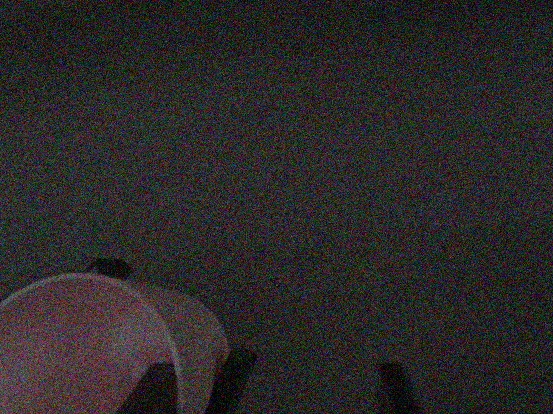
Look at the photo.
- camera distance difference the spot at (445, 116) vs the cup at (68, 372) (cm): 25.7
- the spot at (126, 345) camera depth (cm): 22.9
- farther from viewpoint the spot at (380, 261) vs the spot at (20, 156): spot at (20, 156)
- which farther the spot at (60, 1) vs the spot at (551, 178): spot at (60, 1)
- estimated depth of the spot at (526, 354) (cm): 47.7
